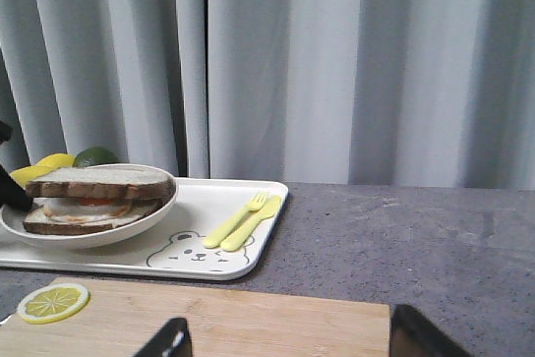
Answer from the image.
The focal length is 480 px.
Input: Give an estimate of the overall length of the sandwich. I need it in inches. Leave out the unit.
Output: 6.1
